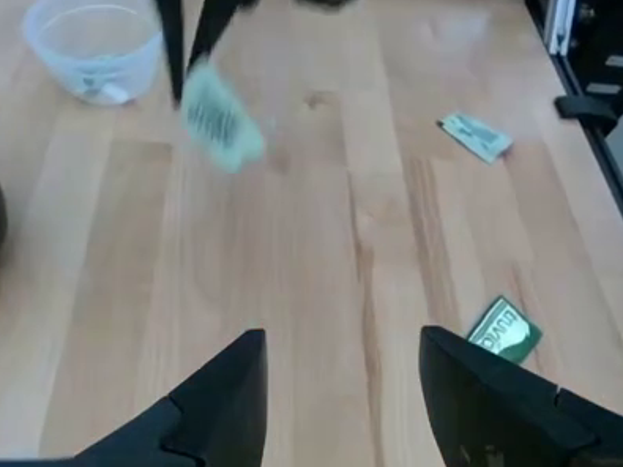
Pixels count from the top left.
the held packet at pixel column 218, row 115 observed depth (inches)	11.2
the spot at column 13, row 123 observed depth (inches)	15.5
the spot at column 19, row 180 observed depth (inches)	14.3
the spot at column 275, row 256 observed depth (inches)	14.1
